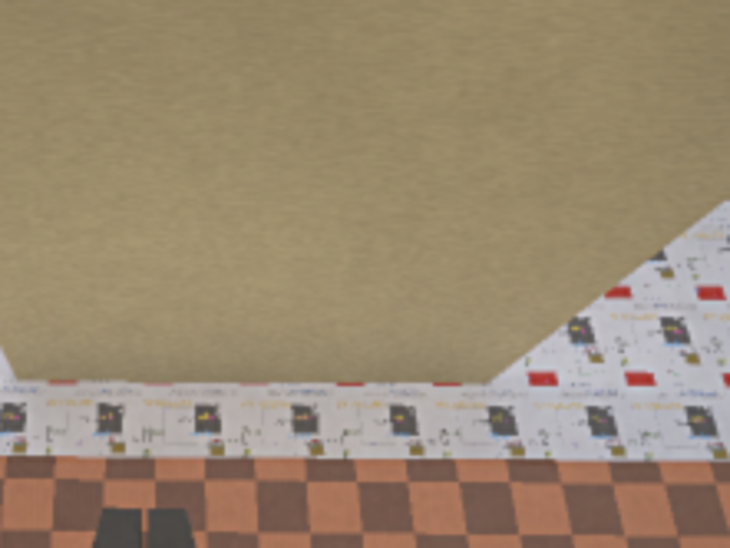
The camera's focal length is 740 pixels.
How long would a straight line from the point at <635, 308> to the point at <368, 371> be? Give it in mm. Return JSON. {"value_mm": 506}
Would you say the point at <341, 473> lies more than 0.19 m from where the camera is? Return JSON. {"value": true}
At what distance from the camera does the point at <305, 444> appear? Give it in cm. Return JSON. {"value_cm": 119.4}
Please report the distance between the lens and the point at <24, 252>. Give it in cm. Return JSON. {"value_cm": 75.2}
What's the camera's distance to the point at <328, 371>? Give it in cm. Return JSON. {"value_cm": 120.0}
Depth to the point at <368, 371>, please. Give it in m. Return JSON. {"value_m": 1.217}
